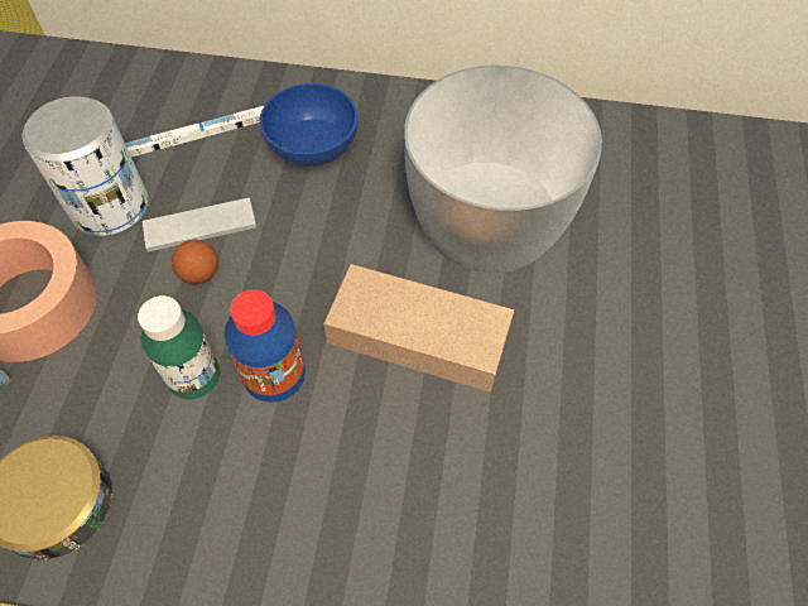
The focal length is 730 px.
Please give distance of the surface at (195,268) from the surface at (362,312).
roughly 153 millimetres
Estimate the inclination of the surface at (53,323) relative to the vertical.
roughly 0°
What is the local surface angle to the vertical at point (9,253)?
roughly 0°
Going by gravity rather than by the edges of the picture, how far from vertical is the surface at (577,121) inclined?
roughly 2°
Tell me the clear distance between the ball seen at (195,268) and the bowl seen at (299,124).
roughly 115 millimetres
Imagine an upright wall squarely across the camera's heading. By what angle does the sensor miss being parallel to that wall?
roughly 59°
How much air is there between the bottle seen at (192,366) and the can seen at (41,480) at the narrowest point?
roughly 74 millimetres
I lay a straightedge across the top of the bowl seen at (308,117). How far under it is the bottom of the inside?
roughly 32 millimetres
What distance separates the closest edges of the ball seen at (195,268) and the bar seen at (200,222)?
roughly 21 millimetres
